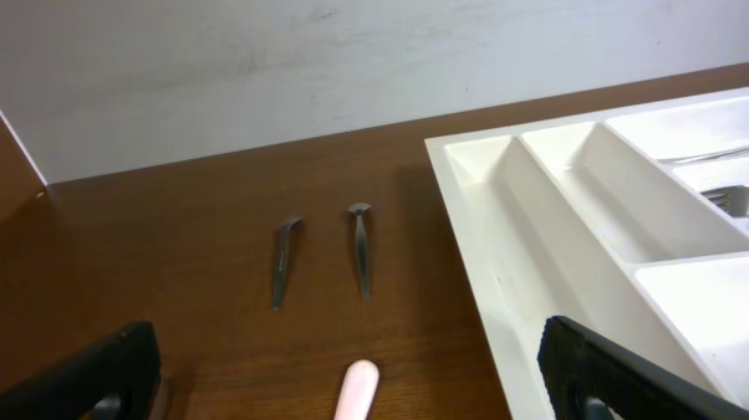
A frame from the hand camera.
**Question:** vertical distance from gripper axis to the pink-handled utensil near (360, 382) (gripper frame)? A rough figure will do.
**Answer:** down 0.15 m

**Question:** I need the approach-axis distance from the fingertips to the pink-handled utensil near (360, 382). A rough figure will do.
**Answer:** 0.11 m

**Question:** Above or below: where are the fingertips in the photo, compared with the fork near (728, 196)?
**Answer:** below

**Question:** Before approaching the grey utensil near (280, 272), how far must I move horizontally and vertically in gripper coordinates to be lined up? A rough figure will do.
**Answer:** left 0.07 m, then down 0.15 m

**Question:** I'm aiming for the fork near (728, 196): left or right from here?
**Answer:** right

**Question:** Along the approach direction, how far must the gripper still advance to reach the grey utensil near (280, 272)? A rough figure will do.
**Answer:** 0.23 m

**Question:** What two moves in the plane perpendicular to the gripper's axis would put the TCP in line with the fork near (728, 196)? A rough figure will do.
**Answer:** right 0.32 m, then down 0.08 m

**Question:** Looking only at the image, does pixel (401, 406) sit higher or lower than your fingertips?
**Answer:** lower

